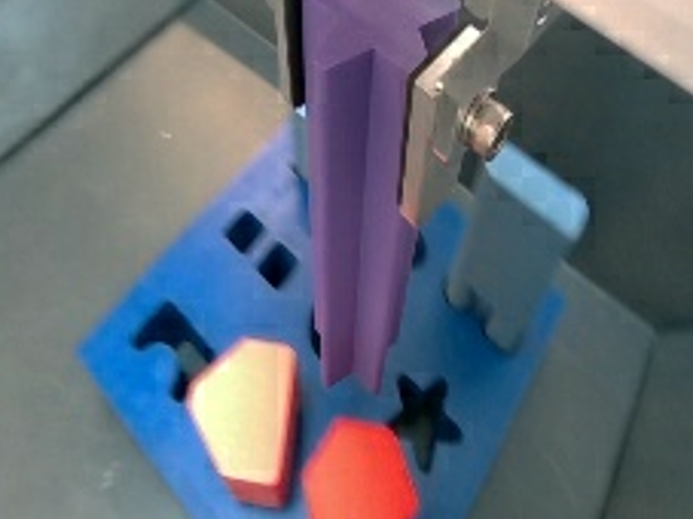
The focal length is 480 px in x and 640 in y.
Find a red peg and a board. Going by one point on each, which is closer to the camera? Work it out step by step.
Red peg: pixel (358, 517), depth ≈ 16.6 cm
Board: pixel (151, 370), depth ≈ 29.3 cm
Comparison: 16.6 < 29.3
Answer: red peg
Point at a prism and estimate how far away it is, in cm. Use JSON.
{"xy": [358, 175], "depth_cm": 14.3}
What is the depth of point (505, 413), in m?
0.29
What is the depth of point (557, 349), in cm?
35.9
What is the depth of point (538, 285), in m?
0.25
